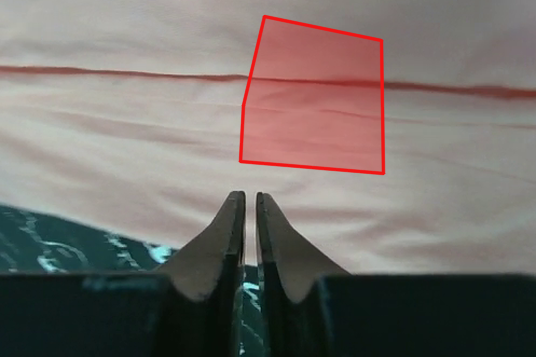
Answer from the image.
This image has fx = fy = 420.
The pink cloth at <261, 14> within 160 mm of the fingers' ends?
Yes.
